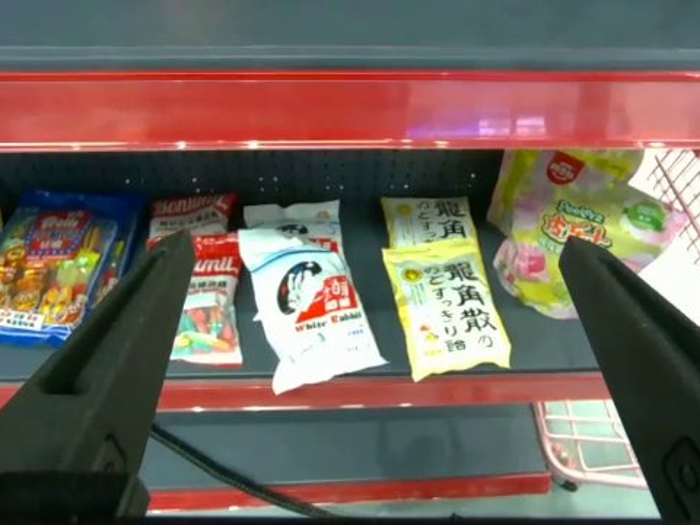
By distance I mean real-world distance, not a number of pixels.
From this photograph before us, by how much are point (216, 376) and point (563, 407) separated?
0.691 m

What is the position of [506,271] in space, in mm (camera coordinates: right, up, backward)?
(202, -13, -630)

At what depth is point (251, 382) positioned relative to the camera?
0.547 m

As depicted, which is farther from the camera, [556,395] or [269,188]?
[269,188]

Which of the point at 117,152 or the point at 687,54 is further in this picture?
the point at 117,152

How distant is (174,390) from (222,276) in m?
0.145

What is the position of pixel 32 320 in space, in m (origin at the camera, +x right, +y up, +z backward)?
(-0.371, -0.068, -0.550)

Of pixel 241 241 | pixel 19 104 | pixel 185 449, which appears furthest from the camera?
pixel 185 449

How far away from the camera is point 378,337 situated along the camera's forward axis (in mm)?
587

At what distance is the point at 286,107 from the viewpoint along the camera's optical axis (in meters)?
0.241

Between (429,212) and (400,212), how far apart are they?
0.041 metres

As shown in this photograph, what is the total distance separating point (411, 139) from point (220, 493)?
76.7cm

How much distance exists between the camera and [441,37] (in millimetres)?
244

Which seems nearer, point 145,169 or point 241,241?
point 241,241

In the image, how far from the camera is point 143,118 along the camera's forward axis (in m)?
0.240

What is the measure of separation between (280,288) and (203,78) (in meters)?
0.354

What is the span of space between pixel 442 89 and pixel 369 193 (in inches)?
18.52

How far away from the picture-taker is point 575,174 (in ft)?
1.772

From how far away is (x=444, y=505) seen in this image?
843 millimetres

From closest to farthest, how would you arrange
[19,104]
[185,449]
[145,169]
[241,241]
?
[19,104]
[241,241]
[145,169]
[185,449]

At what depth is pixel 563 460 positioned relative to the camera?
85.8cm

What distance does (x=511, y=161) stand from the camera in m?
0.618

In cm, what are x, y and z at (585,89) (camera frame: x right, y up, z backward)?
(11.8, 8.7, -24.4)
